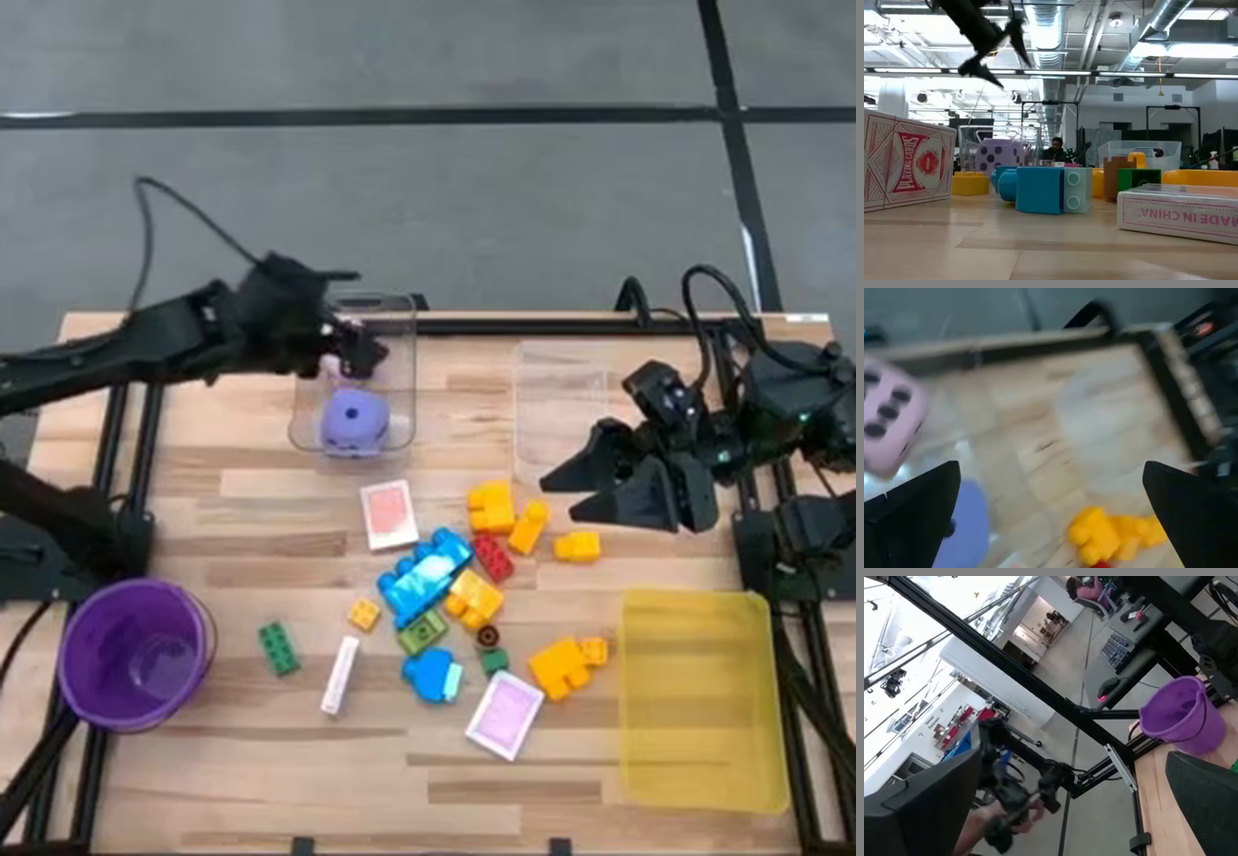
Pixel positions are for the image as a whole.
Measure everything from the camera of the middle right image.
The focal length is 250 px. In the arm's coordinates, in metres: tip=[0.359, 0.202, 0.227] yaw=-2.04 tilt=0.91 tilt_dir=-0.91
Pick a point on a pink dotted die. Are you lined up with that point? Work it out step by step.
Pink dotted die: pixel (865, 415)
Going straight down, the gripper lands at: (967, 512)
Offset right in the picture ~ -0.094 m
Offset up in the picture ~ 0.070 m
Picture right, in the arm's axes = (cos(yaw), sin(yaw)) = (cos(-2.04), sin(-2.04)) = (-0.452, -0.892)
Picture up, in the arm's axes = (-sin(yaw), cos(yaw)) = (0.892, -0.452)
Move = offset right * picture right + offset up * picture up = -0.094 * (-0.452, -0.892) + 0.070 * (0.892, -0.452) = (0.105, 0.052) m
New position = tip + move = (0.359, 0.202) + (0.105, 0.052) = (0.464, 0.254) m
Distance to move = sqrt(0.105**2 + 0.052**2) = 0.117 m
Lined up (within 0.02 m)? 0.117 >= 0.02, so no
